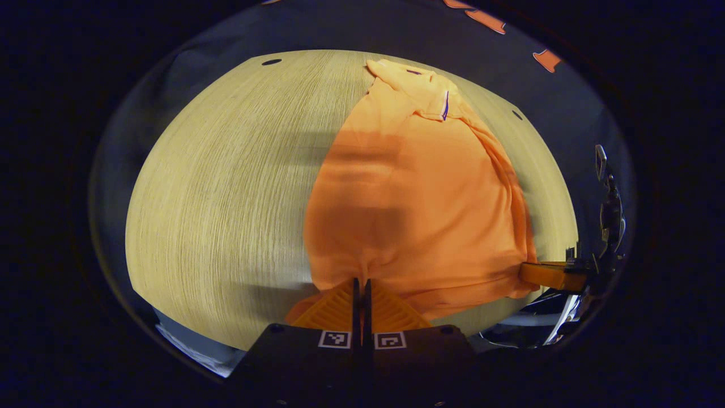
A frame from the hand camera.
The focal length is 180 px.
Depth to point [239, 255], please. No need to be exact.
Maybe 5 inches.

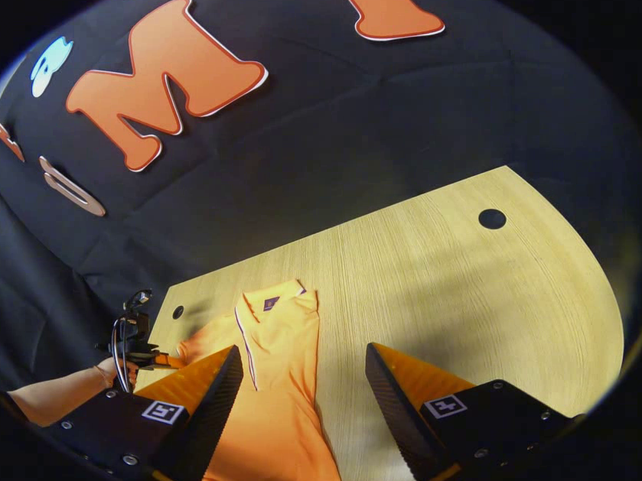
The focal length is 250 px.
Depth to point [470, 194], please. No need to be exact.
Maybe 17 inches.

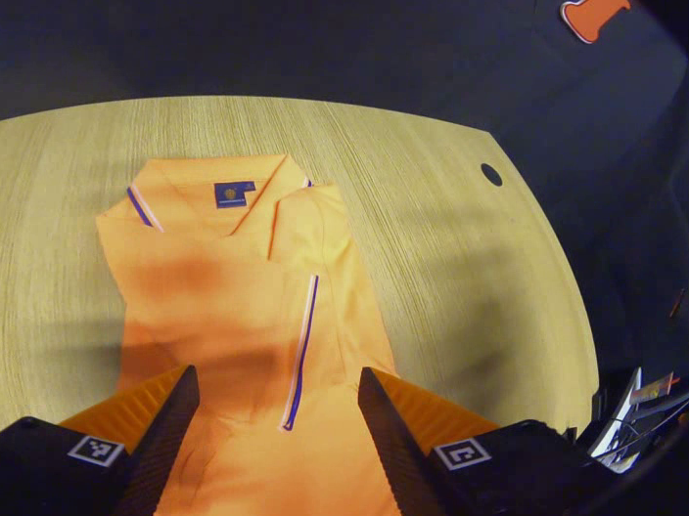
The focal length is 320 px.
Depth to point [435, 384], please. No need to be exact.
Maybe 11 inches.

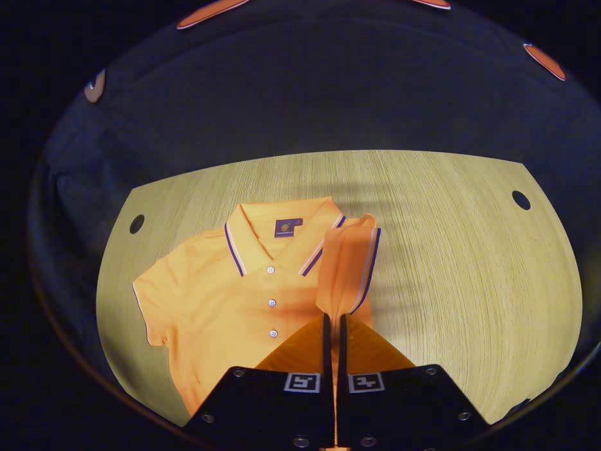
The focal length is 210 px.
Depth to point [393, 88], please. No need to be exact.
Maybe 9 inches.

